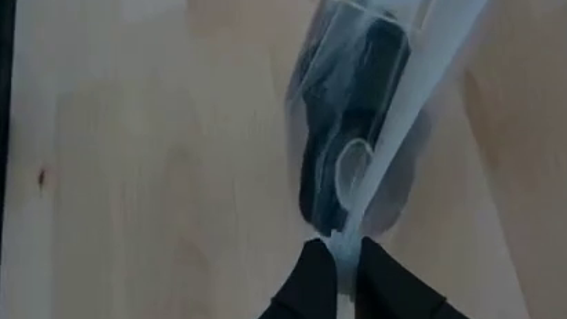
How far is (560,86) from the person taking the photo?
18.8 cm

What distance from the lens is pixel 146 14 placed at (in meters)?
0.26

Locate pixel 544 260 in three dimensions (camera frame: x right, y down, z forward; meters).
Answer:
(0.102, 0.039, 0.168)

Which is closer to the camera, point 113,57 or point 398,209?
point 398,209

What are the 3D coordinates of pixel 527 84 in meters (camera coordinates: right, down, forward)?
(0.106, -0.032, 0.192)

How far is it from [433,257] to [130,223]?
143 millimetres

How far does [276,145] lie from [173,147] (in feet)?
0.18

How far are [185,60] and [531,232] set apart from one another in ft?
0.61

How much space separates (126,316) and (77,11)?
181 mm

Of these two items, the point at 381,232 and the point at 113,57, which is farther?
the point at 113,57

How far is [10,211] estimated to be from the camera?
0.24 m

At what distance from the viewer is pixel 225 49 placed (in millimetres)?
239

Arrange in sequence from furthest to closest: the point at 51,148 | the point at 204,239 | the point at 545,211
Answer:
the point at 51,148, the point at 204,239, the point at 545,211

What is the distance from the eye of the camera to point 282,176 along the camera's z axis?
20.8 centimetres

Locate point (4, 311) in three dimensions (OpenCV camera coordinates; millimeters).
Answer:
(-138, 76, 223)

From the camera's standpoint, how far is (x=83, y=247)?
22.3 cm

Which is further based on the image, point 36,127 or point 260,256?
point 36,127

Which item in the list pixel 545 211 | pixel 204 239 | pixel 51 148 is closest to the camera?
pixel 545 211

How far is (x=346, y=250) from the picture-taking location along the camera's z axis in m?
0.10

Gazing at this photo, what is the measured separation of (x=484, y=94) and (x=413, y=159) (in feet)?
0.14

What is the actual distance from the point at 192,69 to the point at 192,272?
10.5cm

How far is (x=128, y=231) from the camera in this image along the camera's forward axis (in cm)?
21.9

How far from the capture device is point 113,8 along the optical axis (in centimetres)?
26.8
